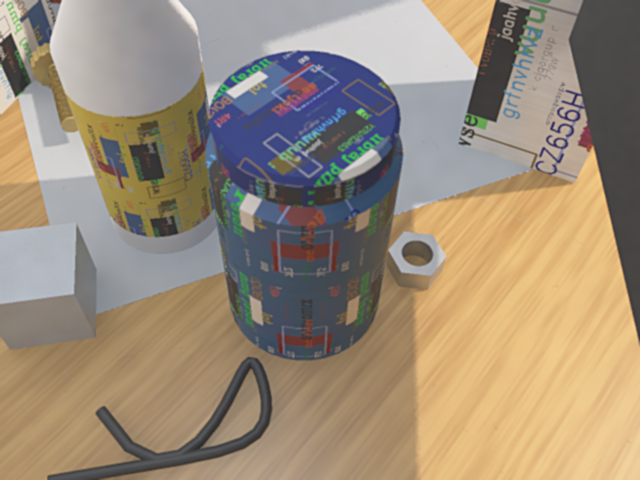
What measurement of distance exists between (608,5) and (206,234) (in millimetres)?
219

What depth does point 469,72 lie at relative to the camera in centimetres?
45.7

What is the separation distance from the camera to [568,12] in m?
0.325

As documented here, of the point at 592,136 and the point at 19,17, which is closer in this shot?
the point at 592,136

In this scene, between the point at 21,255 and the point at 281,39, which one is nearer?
the point at 21,255

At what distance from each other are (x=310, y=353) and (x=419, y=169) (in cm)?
14.2

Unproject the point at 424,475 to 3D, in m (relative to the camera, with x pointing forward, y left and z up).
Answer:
(0.301, -0.045, -0.102)

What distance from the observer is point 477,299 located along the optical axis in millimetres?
354

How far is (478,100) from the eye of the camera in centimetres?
38.6

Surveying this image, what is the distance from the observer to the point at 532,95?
369mm

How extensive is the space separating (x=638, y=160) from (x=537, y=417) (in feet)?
0.432

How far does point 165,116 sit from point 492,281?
0.605 ft

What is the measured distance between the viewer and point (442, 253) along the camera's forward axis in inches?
13.93

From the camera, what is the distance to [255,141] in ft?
0.778

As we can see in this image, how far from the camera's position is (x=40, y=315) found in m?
0.313

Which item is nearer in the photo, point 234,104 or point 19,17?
point 234,104

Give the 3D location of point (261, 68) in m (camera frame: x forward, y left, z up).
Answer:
(0.259, 0.022, 0.064)
